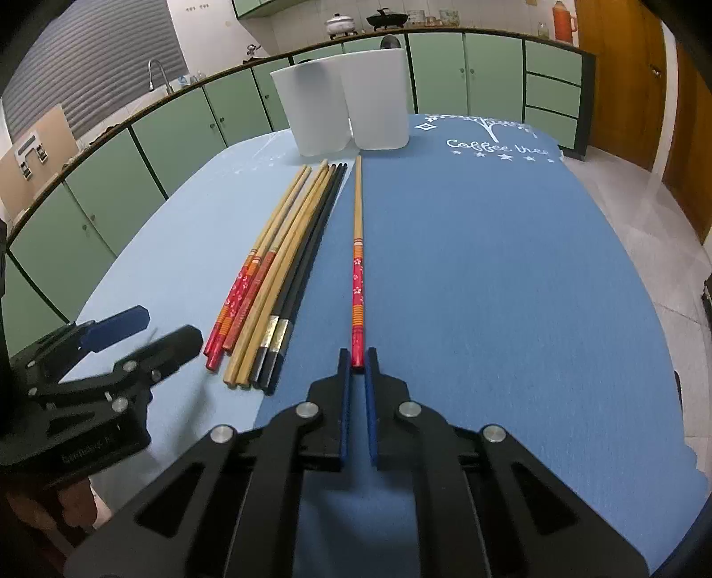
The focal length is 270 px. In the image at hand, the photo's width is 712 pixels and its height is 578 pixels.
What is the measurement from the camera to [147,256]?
0.820 feet

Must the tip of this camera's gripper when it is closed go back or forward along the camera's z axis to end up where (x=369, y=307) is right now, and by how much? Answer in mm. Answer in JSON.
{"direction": "forward", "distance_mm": 20}

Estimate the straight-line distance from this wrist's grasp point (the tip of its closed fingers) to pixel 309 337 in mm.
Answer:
33

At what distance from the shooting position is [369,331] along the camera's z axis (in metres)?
0.14

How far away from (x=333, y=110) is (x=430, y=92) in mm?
1671

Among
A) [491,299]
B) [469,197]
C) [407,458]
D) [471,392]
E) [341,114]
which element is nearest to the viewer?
[407,458]

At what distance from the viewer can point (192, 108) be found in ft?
3.49

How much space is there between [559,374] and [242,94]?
6.553ft

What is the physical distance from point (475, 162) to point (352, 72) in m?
0.16

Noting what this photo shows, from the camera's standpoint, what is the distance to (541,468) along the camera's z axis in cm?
4.6

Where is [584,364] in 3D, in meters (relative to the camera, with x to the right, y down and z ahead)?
(0.118, 0.038, 0.100)

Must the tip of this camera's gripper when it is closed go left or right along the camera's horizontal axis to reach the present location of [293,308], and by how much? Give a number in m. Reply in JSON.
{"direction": "left", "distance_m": 0.037}

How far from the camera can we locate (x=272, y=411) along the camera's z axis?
0.12 metres

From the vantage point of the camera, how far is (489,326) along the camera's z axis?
128mm

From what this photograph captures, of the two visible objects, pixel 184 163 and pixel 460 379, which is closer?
pixel 460 379

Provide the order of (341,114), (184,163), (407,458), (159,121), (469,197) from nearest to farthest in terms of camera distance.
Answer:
(407,458)
(469,197)
(341,114)
(159,121)
(184,163)

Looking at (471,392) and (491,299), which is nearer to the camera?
(471,392)

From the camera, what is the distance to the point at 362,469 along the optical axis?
96 mm

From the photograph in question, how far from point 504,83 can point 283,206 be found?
5.793 ft

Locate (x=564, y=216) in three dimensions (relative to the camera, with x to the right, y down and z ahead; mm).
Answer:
(171, -61, 170)

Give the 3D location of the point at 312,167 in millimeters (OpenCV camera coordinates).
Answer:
(-52, -143, 290)

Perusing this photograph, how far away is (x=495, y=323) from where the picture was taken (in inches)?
5.06

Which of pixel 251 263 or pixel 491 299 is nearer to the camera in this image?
pixel 491 299

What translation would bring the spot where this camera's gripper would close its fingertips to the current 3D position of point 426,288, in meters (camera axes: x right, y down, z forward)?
(0.038, -0.038, 0.021)

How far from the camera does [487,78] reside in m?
1.15

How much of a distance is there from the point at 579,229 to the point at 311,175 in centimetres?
26.6

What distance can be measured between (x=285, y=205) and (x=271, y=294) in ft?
0.36
